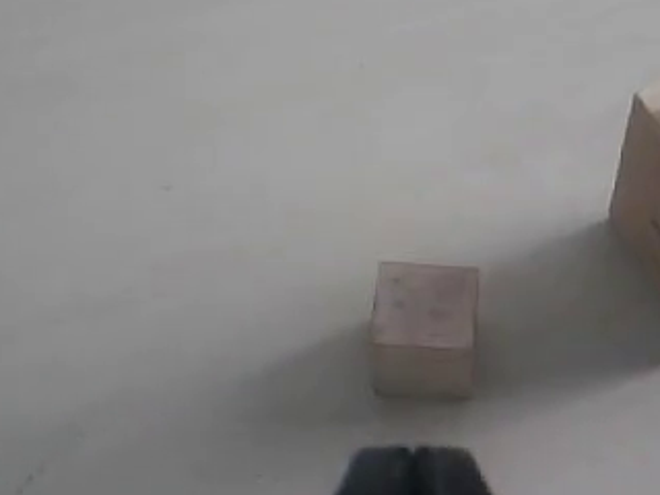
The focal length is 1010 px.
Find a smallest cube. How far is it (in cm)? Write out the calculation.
Position in the image: (425, 304)
Endpoints: (419, 397), (426, 265)
Apparent size = √((426 − 419)² + (397 − 265)²) = 132 px
True size ≈ 5.3 cm
Depth = focal length × true size / apparent size = 1010 × 5.3 / 132 = 40.6 cm
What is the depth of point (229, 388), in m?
0.41
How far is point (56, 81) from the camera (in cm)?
52.5
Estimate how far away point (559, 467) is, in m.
0.39
